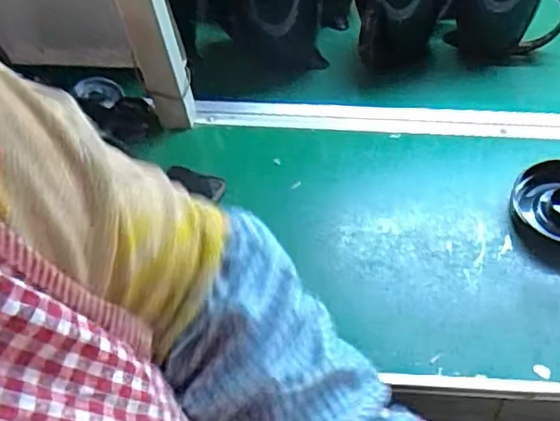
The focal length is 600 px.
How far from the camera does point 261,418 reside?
320mm

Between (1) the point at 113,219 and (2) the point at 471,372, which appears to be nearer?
(1) the point at 113,219

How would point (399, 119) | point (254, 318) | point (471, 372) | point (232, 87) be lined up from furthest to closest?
point (232, 87)
point (399, 119)
point (471, 372)
point (254, 318)

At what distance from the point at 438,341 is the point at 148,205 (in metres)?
0.362

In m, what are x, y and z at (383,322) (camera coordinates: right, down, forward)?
(0.106, 0.111, 0.592)

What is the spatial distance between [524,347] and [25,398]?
46.3 cm

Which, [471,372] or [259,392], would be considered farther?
[471,372]

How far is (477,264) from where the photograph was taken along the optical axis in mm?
618

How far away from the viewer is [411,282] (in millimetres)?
619

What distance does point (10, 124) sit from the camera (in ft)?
0.845

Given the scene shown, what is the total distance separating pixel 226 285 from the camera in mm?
338

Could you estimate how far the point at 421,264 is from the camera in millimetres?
628

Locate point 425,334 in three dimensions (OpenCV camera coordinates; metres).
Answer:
(0.145, 0.122, 0.578)

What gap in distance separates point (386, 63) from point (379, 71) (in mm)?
17

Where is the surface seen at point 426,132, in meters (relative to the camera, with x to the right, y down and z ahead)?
(0.193, -0.102, 0.755)

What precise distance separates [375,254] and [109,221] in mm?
394

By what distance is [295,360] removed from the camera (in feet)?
1.089

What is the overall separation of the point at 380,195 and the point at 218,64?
37.6 centimetres

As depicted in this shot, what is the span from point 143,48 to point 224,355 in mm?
492

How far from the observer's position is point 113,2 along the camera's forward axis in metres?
0.679

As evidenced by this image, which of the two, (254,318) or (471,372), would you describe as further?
(471,372)

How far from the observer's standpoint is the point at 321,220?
2.233 ft

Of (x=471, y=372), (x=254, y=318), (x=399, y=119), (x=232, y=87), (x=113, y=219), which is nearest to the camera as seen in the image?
(x=113, y=219)
